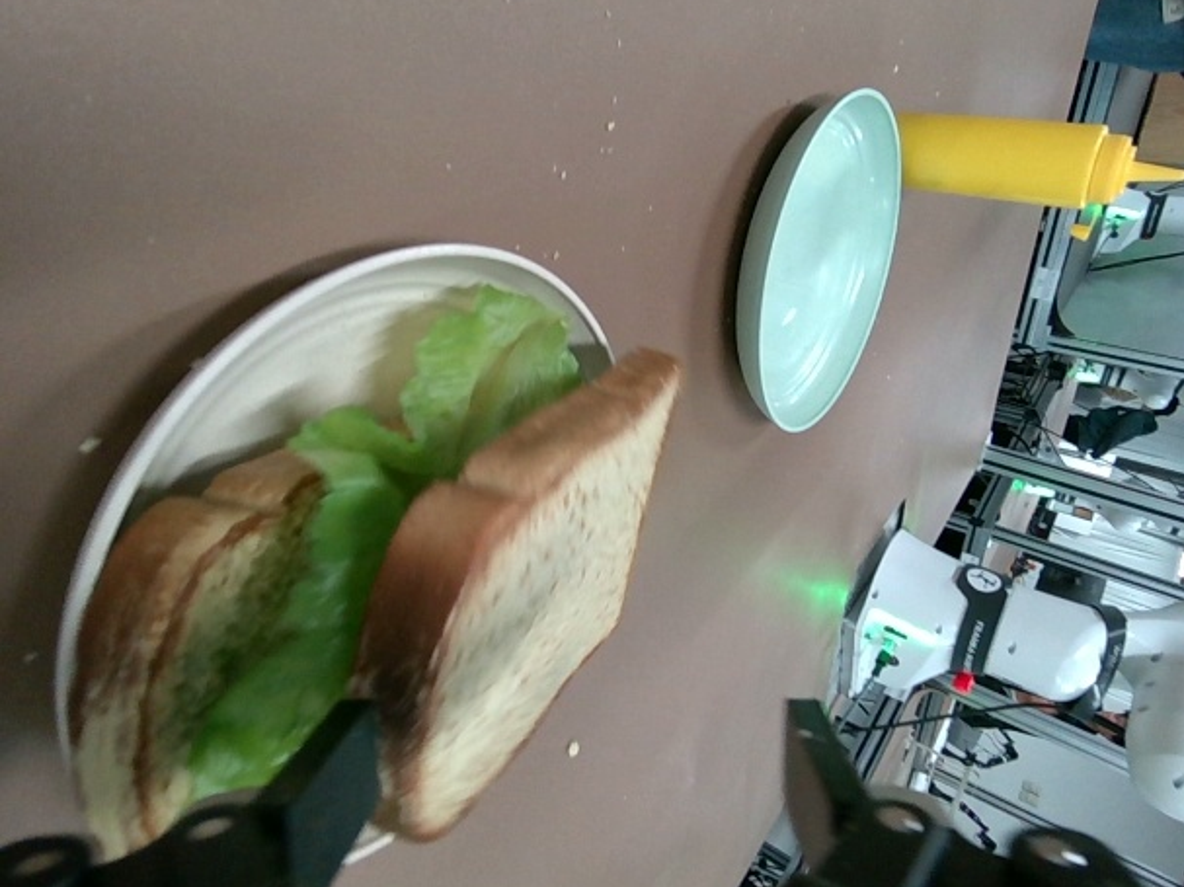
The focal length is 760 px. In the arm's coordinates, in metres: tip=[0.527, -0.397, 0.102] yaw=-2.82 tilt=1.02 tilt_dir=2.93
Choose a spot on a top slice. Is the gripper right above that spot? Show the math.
Top slice: pixel (515, 613)
Going straight down, the gripper lands at: (472, 653)
Offset right in the image ≈ 0.018 m
Offset up in the image ≈ -0.003 m
Image right, in the arm's axes = (cos(yaw), sin(yaw)) = (cos(-2.82), sin(-2.82)) = (-0.949, -0.316)
Image up, in the arm's axes = (-sin(yaw), cos(yaw)) = (0.316, -0.949)
Move = offset right · image right + offset up · image up = 0.018 · (-0.949, -0.316) + (-0.003) · (0.316, -0.949) = (-0.018, -0.003) m
Target = tip + move = (0.527, -0.397) + (-0.018, -0.003) = (0.509, -0.400) m
Length of the move = √((-0.018)² + (-0.003)²) = 0.018 m
Lined up (within 0.02 m)? 0.018 < 0.02, so yes
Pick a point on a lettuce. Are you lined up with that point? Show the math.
Lettuce: pixel (336, 556)
Going straight down, the gripper lands at: (472, 653)
Offset right in the image ≈ -0.010 m
Offset up in the image ≈ 0.021 m
Image right, in the arm's axes = (cos(yaw), sin(yaw)) = (cos(-2.82), sin(-2.82)) = (-0.949, -0.316)
Image up, in the arm's axes = (-sin(yaw), cos(yaw)) = (0.316, -0.949)
Move = offset right · image right + offset up · image up = -0.010 · (-0.949, -0.316) + 0.021 · (0.316, -0.949) = (0.016, -0.017) m
Target = tip + move = (0.527, -0.397) + (0.016, -0.017) = (0.543, -0.414) m
Length of the move = √(0.016² + (-0.017)²) = 0.023 m
Lined up (within 0.02 m)? 0.023 ≥ 0.02, so no
